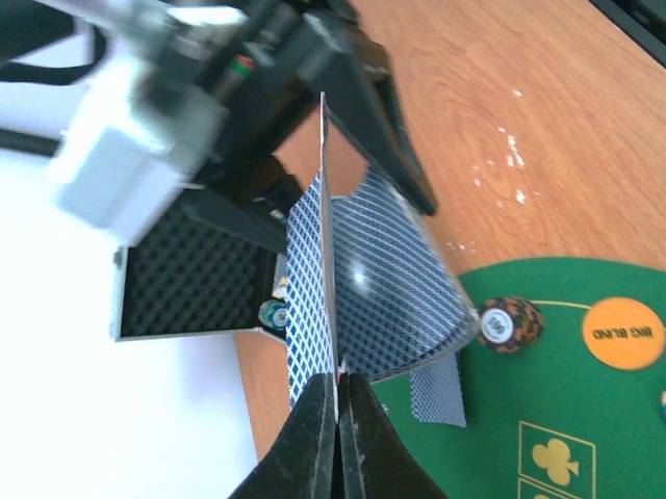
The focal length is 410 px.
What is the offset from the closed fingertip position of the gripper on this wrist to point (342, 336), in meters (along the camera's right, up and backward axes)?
(0.004, -0.001, -0.075)

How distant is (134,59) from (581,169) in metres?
0.33

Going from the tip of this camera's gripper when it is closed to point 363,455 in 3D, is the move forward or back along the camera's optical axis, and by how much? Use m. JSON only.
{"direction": "back", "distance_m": 0.035}

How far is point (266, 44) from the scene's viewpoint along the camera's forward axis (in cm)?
14.5

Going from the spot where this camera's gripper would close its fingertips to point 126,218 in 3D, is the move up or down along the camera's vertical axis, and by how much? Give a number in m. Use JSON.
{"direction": "up", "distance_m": 0.044}

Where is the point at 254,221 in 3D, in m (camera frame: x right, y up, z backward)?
(-0.033, 0.013, -0.178)

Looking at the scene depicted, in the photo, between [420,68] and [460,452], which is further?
[420,68]

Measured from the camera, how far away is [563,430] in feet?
1.01

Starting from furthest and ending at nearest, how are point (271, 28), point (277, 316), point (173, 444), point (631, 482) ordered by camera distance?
point (173, 444) → point (277, 316) → point (631, 482) → point (271, 28)

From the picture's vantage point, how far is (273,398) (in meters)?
0.64

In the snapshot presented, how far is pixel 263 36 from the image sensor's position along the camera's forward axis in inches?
5.67

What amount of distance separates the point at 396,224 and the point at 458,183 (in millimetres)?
265

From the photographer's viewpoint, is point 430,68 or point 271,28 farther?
point 430,68

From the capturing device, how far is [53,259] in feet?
2.25

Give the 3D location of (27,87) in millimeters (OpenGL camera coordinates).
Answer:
(-526, 284, -701)

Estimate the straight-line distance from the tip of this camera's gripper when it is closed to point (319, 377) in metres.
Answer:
0.01

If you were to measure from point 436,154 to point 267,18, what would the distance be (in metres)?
0.32

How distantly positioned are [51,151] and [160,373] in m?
0.49

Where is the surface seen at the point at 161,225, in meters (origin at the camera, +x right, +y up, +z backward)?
(-0.216, 0.033, -0.521)

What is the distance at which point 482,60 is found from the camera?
392 mm

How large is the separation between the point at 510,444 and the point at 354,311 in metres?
0.26

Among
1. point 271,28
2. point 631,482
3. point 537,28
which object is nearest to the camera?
point 271,28

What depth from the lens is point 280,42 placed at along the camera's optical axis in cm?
14.4

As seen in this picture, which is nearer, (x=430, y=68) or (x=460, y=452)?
(x=460, y=452)

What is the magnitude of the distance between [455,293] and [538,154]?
0.844 feet

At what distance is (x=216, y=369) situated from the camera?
0.74 meters

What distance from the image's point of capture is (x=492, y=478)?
347 mm
